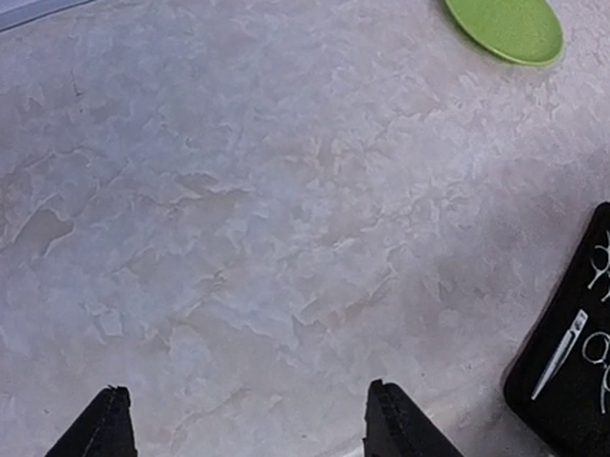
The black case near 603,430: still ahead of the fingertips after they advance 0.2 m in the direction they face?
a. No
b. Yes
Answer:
a. No
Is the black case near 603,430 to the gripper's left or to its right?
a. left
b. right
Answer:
b. right
